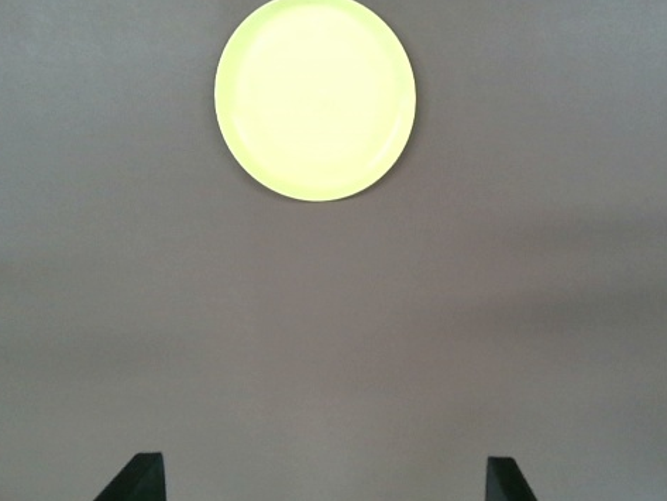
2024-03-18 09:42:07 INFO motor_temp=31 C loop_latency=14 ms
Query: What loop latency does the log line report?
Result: The log line reports a loop latency of 14 ms.
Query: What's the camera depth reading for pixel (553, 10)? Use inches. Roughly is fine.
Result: 20
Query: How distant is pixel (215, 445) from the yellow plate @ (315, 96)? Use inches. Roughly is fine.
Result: 16
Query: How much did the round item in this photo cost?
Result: Can't tell from the photo.
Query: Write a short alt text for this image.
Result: A bright yellow-green plate on a grey surface, seen from above.
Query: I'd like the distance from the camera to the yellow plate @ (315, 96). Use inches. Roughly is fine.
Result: 21
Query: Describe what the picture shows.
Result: A round, pale yellow-green plate sits on a plain grey surface, with two dark gripper tips showing at the bottom edge.
